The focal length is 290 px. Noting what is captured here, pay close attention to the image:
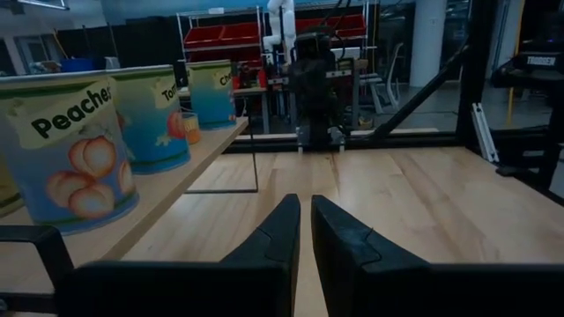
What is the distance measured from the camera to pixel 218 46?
162.15 inches

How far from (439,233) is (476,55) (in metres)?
0.470

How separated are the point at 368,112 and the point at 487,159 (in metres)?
2.837

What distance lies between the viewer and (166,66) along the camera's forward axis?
263 mm

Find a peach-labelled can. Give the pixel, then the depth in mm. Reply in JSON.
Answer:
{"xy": [66, 150], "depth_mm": 172}

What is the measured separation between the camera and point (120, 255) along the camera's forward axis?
17.4 centimetres

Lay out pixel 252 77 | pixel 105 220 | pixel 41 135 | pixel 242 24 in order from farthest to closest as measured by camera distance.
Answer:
pixel 242 24
pixel 252 77
pixel 105 220
pixel 41 135

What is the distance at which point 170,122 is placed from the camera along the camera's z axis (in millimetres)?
270

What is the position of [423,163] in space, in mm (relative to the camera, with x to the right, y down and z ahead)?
(313, 5, 639)

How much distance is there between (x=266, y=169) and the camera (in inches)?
26.47

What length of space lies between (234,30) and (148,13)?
1240mm

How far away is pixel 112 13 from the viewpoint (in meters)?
3.970

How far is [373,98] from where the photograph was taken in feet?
10.541

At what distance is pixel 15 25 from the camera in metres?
3.799

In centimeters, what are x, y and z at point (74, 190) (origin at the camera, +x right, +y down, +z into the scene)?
(-13.3, 1.9, 18.0)

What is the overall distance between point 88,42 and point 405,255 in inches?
203.73

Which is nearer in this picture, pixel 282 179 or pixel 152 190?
pixel 152 190

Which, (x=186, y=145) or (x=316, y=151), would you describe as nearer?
(x=186, y=145)
